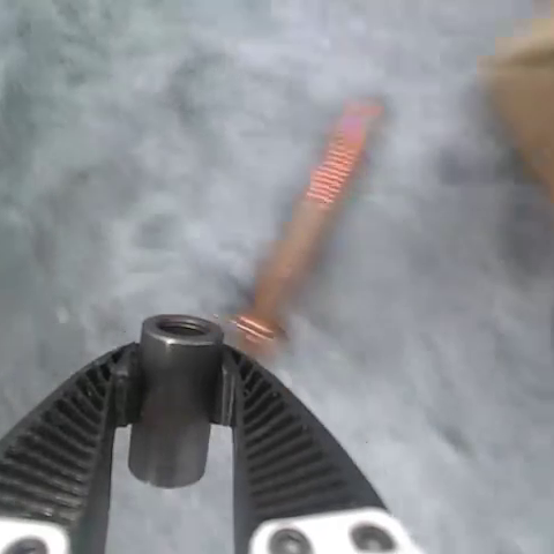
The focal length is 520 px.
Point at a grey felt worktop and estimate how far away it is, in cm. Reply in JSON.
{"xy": [5, 173], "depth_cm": 14.8}
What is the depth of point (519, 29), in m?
0.133
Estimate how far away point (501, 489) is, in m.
0.170
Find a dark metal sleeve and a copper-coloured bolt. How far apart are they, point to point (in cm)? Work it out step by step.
Dark metal sleeve: pixel (173, 406), depth ≈ 11.6 cm
Copper-coloured bolt: pixel (304, 225), depth ≈ 14.9 cm
Gap in the image plane ≈ 5.6 cm
Depth gap = 14.9 - 11.6 = 3.3 cm
Straight-line distance = sqrt(gap in the image plane^2 + depth gap^2) = sqrt(5.6^2 + 3.3^2) = 6.5 cm
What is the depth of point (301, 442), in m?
0.096
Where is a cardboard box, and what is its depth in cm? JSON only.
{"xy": [534, 104], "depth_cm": 13.7}
